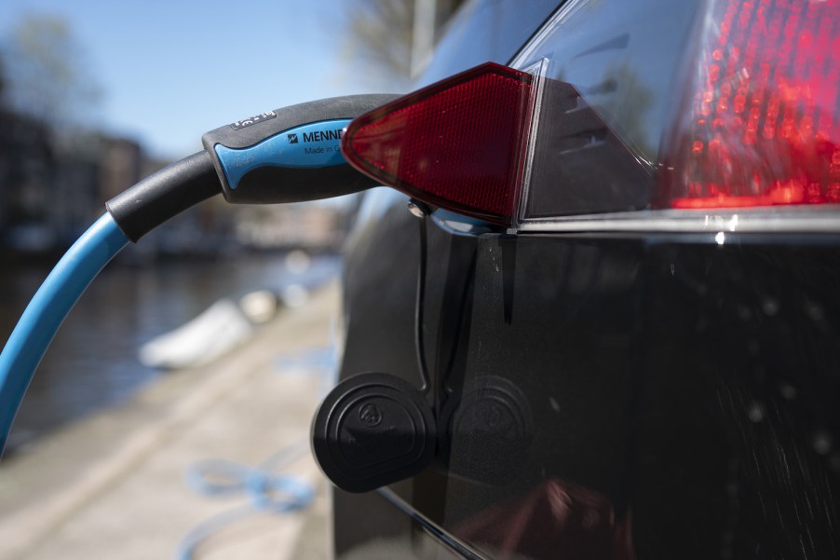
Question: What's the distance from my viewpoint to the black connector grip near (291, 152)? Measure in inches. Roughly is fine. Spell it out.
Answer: twenty-four inches

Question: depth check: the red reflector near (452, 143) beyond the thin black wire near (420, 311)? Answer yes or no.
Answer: no

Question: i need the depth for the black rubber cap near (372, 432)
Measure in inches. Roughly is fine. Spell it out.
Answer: twenty-five inches

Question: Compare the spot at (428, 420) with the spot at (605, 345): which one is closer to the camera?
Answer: the spot at (605, 345)

